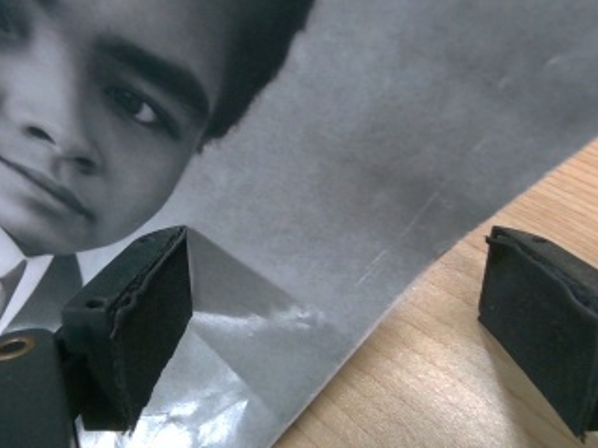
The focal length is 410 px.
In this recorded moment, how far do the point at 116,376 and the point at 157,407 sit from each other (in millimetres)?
52

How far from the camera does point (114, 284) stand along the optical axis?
71 mm

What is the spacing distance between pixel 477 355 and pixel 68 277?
0.405 feet

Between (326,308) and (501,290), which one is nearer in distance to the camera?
(501,290)

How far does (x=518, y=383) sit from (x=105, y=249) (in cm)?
12.0

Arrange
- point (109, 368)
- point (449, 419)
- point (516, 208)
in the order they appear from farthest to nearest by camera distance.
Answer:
1. point (516, 208)
2. point (449, 419)
3. point (109, 368)

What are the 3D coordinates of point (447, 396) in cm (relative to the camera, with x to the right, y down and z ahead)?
(3.5, 4.1, 9.6)

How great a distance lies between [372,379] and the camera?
0.334 feet

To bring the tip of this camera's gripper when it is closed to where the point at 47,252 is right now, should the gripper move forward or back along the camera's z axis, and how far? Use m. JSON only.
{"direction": "forward", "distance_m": 0.020}

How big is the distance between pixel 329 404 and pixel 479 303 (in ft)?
0.152

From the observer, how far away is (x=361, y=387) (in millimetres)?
101

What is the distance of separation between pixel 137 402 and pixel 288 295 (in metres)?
0.048

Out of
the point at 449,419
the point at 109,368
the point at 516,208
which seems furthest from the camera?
the point at 516,208

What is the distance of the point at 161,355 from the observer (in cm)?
8.1

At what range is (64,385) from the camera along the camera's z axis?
55 millimetres

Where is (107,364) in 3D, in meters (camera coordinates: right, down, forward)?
(-0.030, 0.022, 0.064)

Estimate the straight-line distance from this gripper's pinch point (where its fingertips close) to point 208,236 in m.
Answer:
0.035

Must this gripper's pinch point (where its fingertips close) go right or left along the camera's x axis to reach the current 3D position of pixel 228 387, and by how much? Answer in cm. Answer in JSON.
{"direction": "left", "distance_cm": 2.8}

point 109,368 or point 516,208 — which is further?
point 516,208

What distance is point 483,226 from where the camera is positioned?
0.116 meters

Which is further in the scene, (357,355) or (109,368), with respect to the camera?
(357,355)

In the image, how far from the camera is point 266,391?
0.107 meters

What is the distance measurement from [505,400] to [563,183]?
65 millimetres

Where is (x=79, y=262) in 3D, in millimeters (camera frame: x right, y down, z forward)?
(-71, 12, 131)

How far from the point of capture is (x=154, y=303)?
78 mm

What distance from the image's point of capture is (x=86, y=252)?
13.1 centimetres

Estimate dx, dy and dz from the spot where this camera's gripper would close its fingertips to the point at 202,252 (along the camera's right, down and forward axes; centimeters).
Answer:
(-3.7, 0.0, 0.2)
